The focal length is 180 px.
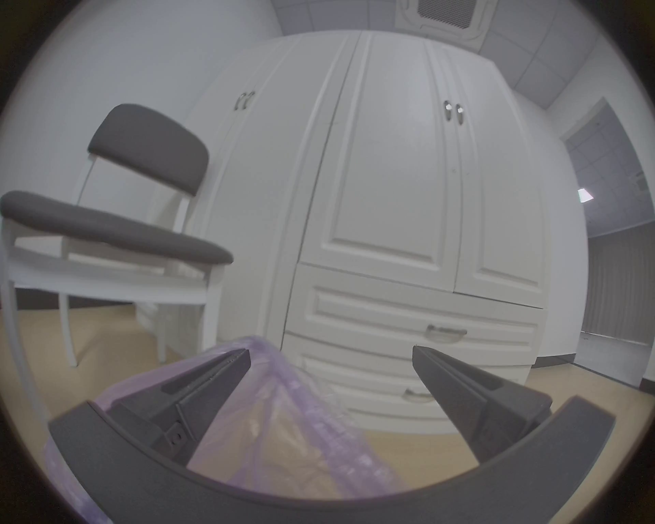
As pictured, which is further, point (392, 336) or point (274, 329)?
point (274, 329)

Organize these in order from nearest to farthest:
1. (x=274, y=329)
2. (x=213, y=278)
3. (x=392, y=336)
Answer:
(x=213, y=278), (x=392, y=336), (x=274, y=329)

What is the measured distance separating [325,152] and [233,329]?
57.8cm

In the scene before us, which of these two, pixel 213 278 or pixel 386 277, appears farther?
pixel 386 277

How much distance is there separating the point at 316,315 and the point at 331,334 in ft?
0.198

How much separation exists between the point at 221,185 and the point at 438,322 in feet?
2.458

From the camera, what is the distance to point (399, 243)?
0.411 meters

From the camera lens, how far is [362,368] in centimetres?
40.1

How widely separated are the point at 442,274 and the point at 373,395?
0.358 metres

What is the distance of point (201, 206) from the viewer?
50.7cm

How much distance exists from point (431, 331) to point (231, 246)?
0.583 m

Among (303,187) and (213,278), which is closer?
(213,278)

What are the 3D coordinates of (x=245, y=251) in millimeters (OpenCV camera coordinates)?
(-229, -30, 470)

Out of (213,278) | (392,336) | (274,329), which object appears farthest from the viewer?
(274,329)

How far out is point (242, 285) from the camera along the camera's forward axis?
465 millimetres

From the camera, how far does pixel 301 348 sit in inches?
16.82

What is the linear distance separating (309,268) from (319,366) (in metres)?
0.257

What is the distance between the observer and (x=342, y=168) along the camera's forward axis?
446mm

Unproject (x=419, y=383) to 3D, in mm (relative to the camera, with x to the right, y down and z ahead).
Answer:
(239, 315, 373)

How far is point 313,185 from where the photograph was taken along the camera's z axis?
1.489 feet

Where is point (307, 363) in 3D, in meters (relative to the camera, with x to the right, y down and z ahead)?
(-0.052, 0.264, 0.423)

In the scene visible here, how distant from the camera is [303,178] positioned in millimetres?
460

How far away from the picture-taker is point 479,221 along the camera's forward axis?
14.99 inches
